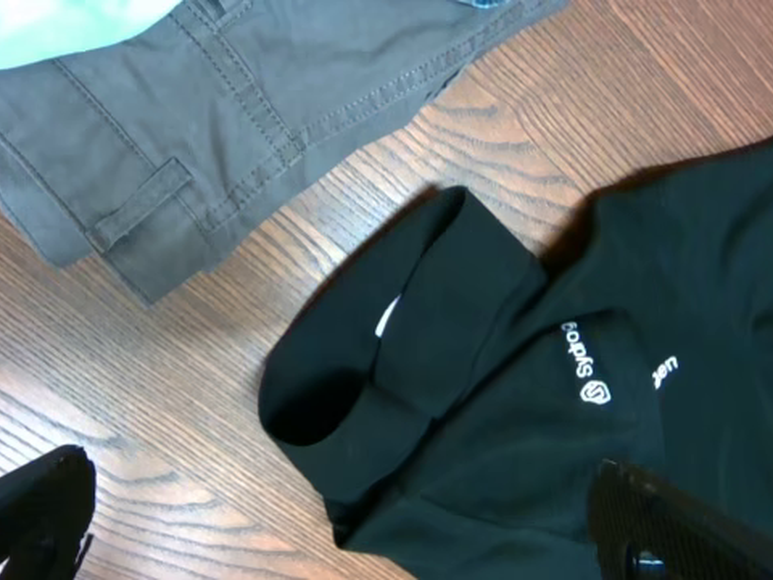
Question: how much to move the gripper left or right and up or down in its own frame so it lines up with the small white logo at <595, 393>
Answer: 5.9 inches right; 4.7 inches down

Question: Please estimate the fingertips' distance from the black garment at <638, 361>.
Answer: 11.5 inches

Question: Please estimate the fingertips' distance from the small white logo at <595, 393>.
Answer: 10.4 inches

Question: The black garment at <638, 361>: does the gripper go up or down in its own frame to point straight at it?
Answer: down

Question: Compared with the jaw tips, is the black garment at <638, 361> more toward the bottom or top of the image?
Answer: top

